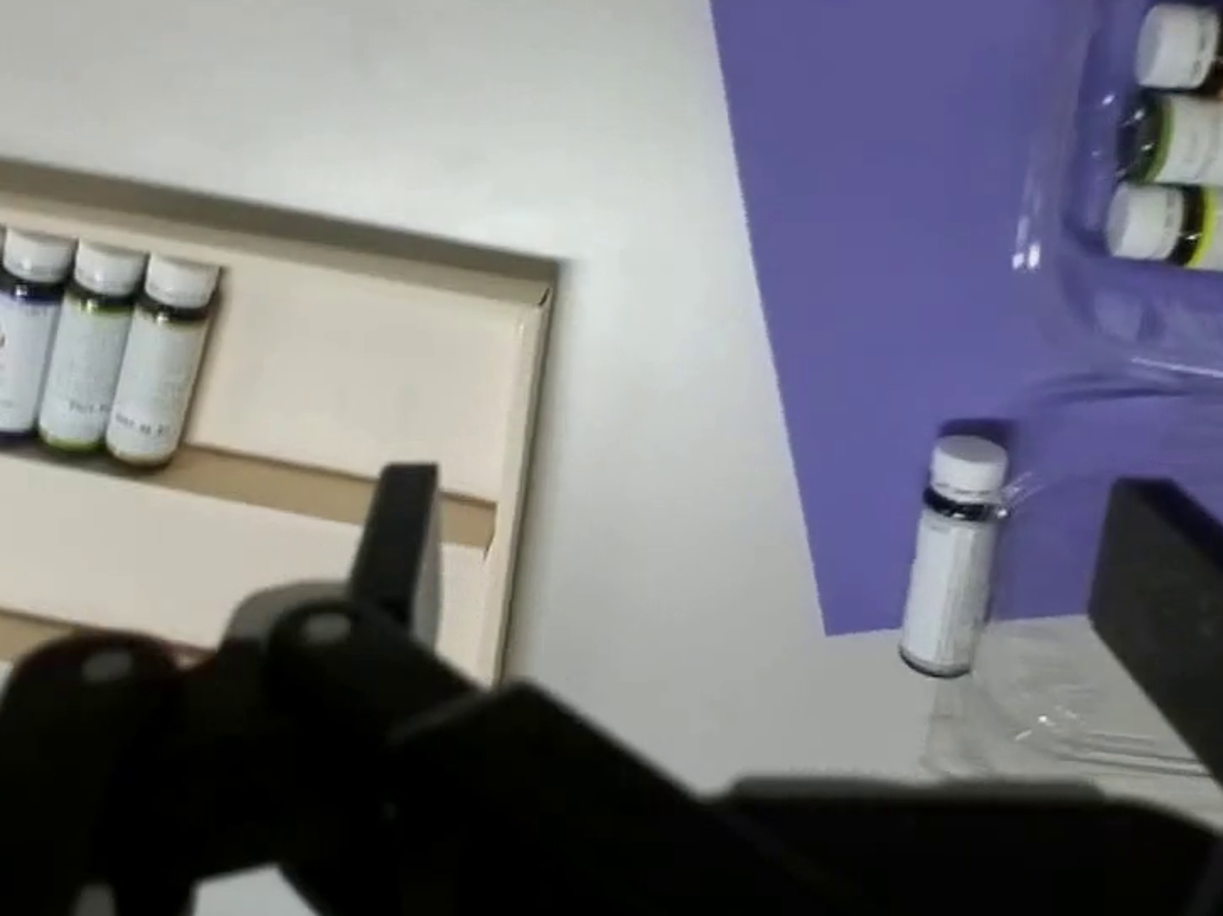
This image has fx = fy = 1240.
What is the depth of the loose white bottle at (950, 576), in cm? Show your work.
True size ~ 8.3 cm
Opposite edges: (935, 675), (973, 435)
Apparent size = sqrt((973 - 935)**2 + (675 - 435)**2) = 243 px
Distance = focal length * true size / apparent size = 1240 * 8.3 / 243 = 42.4 cm
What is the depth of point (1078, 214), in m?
0.369
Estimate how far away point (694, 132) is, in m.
0.378
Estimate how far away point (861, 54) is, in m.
0.362
